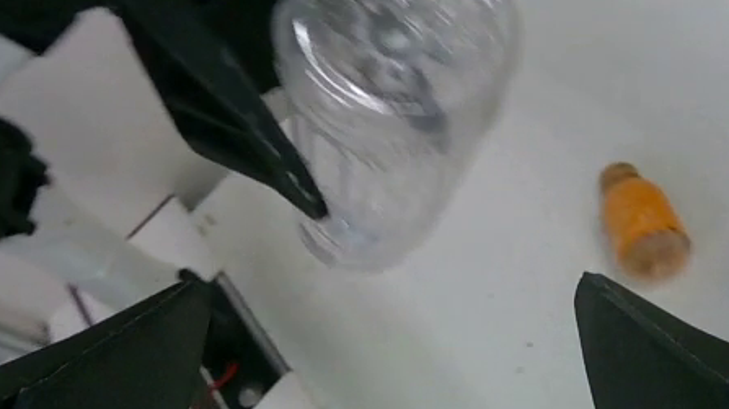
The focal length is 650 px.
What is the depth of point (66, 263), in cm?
55.7
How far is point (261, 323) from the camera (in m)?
0.79
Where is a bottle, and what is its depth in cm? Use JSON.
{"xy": [643, 224], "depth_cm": 56.7}
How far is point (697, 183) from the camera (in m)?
0.64
